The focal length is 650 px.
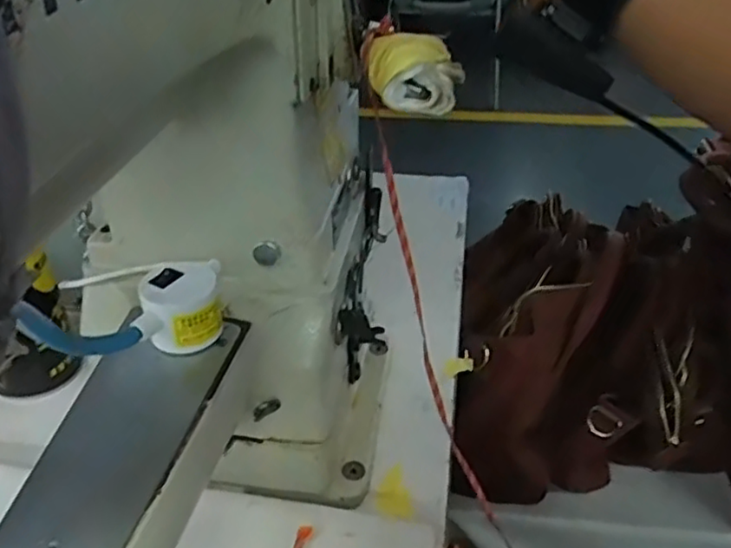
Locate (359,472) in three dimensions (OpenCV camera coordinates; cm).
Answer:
(-0.4, 13.3, 43.9)

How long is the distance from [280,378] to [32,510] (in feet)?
0.480

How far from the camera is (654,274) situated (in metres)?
0.630

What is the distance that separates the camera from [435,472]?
453mm

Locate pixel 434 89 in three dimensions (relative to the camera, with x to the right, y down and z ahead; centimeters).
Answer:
(3.0, -8.1, 28.8)

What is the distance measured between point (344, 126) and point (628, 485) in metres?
0.501

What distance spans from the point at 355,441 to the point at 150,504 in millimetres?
222

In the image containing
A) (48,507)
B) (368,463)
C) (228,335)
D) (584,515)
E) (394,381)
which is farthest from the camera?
(584,515)

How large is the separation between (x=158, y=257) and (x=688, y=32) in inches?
12.62

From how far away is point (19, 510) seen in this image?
0.243 meters

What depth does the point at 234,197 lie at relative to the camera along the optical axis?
12.94 inches

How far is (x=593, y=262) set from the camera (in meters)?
0.606

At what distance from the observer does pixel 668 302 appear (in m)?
0.625

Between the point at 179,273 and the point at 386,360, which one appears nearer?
the point at 179,273

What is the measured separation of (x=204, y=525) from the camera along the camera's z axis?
39.1 cm

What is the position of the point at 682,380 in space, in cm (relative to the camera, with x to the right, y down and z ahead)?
(28.4, 9.5, 58.6)

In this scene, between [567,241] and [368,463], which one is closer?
[368,463]

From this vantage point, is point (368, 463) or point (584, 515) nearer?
point (368, 463)

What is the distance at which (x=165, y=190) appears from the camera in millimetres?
328

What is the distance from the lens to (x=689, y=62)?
1.269 ft

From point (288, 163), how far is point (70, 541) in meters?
0.183

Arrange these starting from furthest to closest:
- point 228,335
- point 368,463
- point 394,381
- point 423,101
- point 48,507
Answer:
1. point 394,381
2. point 368,463
3. point 228,335
4. point 423,101
5. point 48,507

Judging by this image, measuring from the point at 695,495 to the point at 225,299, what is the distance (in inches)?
22.57
